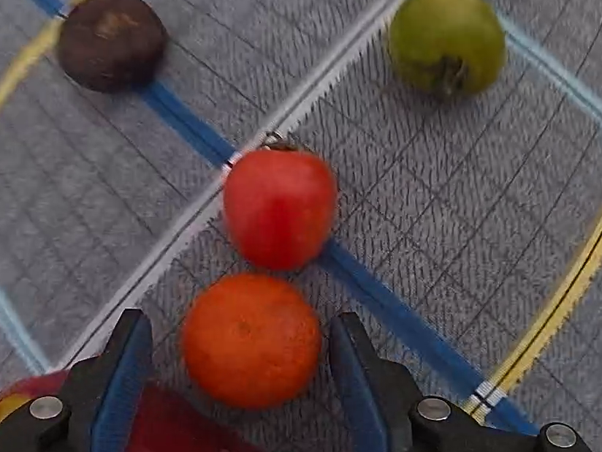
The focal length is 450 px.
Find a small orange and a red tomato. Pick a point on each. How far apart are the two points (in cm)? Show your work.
Small orange: at (250, 341), depth ≈ 10.7 cm
Red tomato: at (278, 195), depth ≈ 11.3 cm
Difference in the image plane ≈ 3.6 cm
Depth difference = 11.3 - 10.7 = 0.6 cm
Distance = sqrt(difference in the image plane^2 + depth difference^2) = sqrt(3.6^2 + 0.6^2) = 3.6 cm
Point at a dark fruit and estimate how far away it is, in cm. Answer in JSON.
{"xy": [112, 40], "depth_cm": 13.9}
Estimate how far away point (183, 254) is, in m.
0.14
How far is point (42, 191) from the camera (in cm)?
16.1
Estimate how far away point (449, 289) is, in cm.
12.2
